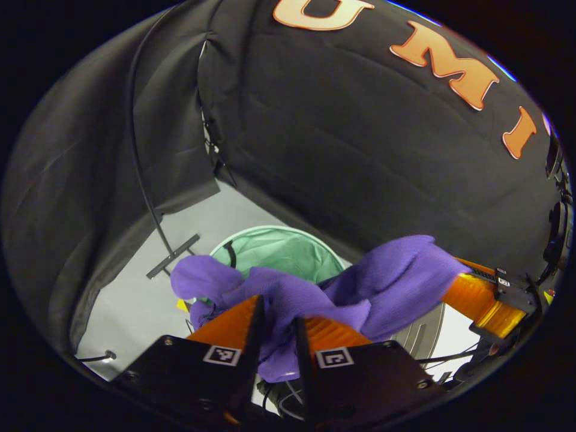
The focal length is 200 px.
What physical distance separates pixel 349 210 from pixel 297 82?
2.117 ft

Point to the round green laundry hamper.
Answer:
(285,251)

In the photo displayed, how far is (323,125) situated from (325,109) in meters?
0.070

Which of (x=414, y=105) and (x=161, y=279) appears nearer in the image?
(x=414, y=105)

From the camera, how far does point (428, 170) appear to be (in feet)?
1.796

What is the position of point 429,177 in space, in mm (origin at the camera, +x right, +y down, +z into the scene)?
(529, -167, 562)

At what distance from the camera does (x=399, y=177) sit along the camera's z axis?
62.4cm

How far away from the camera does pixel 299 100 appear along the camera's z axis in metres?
0.575

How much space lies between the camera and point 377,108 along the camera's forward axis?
482 millimetres

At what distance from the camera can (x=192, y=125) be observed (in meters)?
0.694

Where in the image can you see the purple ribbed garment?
(381, 288)

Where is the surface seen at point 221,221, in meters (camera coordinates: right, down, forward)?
(-0.329, 0.031, 0.913)

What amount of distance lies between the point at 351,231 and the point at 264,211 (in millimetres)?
469

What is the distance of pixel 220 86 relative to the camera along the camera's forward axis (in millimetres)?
623

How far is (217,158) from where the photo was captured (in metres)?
0.936

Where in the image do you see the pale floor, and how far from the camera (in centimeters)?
(141, 306), 55.1 centimeters

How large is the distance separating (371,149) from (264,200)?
2.013ft

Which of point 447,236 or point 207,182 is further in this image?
point 207,182

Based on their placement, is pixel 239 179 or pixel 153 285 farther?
pixel 239 179

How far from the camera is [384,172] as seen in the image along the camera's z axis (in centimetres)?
64.0
